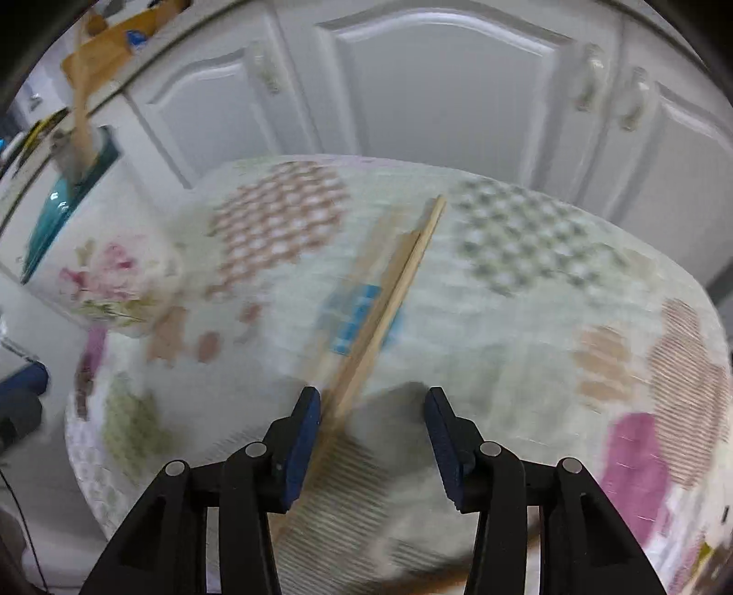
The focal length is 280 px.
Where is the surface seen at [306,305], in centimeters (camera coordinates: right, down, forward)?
(-3.5, -1.0, 15.5)

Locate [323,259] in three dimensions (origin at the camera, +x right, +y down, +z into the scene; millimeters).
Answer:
(-28, -39, 167)

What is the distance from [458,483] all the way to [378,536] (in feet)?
0.198

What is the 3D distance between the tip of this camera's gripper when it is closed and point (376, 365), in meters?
0.018

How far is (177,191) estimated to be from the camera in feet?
1.880

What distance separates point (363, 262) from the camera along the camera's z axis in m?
0.160

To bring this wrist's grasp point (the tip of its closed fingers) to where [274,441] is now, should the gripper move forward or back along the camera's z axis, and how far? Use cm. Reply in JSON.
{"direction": "back", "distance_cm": 4.8}

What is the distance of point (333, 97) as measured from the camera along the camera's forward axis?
12.64 inches

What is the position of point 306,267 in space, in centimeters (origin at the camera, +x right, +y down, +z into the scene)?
(-3.8, -3.5, 16.7)

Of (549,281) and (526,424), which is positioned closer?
(526,424)

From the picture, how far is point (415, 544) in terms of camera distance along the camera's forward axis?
9.5 cm

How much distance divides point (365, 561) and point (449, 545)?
0.038 meters

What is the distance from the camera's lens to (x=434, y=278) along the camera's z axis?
0.490 ft

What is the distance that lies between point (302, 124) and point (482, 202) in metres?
0.382

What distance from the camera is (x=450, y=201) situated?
0.171 meters

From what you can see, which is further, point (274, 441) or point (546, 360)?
point (546, 360)

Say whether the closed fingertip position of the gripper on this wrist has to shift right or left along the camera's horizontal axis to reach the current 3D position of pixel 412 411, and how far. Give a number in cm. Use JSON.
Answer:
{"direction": "right", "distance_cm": 1.9}

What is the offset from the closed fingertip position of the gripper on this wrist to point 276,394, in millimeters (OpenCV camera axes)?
(-48, -1, 6)

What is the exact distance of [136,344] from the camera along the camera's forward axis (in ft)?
0.552

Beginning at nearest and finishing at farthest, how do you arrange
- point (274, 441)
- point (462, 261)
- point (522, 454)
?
point (274, 441) → point (522, 454) → point (462, 261)

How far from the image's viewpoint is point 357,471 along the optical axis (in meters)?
0.114

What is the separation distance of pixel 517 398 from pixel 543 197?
0.146 m

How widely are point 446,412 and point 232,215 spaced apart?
0.220 meters

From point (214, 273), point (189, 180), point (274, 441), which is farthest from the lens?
point (189, 180)

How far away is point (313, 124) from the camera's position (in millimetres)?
377

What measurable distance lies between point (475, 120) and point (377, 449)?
0.405 meters

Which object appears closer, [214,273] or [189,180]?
[214,273]
